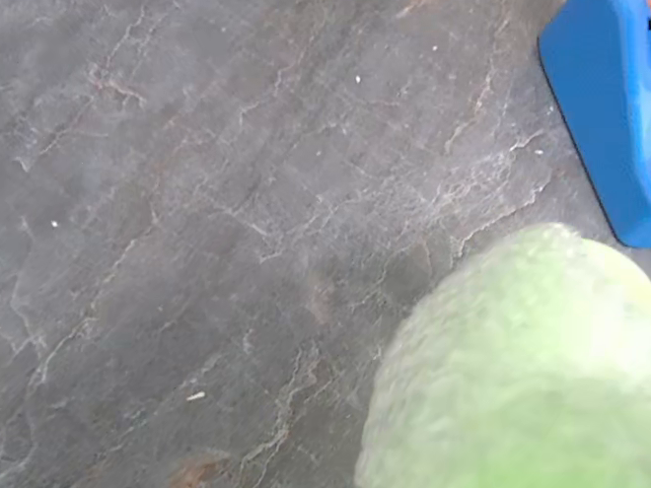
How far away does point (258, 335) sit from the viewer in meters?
0.226

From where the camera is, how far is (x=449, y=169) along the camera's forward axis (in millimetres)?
284

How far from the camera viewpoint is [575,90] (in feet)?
1.037

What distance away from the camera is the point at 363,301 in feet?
0.795

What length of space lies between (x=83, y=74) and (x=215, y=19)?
59mm

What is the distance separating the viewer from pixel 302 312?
23.4cm

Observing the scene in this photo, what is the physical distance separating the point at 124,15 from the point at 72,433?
0.506 feet

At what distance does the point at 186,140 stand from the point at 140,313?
0.067 metres

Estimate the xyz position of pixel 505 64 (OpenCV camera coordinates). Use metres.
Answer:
(0.087, -0.078, 0.325)

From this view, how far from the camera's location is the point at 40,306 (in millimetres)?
212

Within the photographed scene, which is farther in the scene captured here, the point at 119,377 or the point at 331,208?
the point at 331,208

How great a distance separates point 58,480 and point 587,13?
0.282 meters

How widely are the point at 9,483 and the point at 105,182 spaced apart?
0.098 meters

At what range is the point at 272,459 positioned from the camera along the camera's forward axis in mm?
207

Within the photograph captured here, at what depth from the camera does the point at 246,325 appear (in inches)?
8.90

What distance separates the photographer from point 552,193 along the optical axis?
0.295m

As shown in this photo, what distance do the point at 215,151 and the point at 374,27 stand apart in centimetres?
10.1

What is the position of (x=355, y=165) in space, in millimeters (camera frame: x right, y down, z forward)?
(13, -28, 271)

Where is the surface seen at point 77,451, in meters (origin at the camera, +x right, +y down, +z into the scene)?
(-0.072, 0.058, 0.194)
